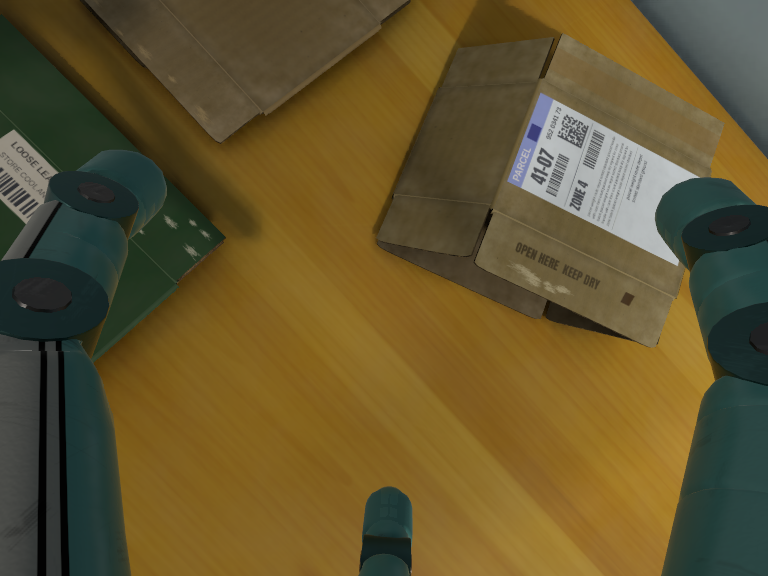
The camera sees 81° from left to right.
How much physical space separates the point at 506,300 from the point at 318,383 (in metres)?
0.148

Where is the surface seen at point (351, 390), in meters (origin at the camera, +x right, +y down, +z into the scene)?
(-0.022, 0.069, 0.305)

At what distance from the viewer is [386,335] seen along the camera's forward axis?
31.5 centimetres

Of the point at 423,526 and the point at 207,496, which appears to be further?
the point at 423,526

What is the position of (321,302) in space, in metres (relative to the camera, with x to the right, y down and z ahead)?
(-0.043, 0.010, 0.309)

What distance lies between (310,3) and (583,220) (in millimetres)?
241

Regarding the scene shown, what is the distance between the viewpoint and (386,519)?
165 mm

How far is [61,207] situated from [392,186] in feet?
0.844

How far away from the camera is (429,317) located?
0.322m

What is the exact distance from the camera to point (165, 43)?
0.967 ft

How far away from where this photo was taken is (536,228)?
283mm

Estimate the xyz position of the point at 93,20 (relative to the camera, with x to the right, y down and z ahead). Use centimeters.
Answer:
(-19.5, -18.0, 30.3)

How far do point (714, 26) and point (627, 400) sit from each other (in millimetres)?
318

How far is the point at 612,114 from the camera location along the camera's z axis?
0.305 meters

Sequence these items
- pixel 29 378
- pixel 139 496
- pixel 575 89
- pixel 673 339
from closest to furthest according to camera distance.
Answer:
pixel 29 378 < pixel 139 496 < pixel 575 89 < pixel 673 339

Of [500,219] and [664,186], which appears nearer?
[500,219]

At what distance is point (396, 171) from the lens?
13.04 inches

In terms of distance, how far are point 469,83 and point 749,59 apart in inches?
9.75

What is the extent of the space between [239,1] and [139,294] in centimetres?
20.9

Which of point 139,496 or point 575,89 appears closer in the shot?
point 139,496

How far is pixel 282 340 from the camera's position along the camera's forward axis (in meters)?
0.301

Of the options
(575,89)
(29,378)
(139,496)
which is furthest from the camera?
(575,89)

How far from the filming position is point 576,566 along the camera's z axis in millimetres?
320
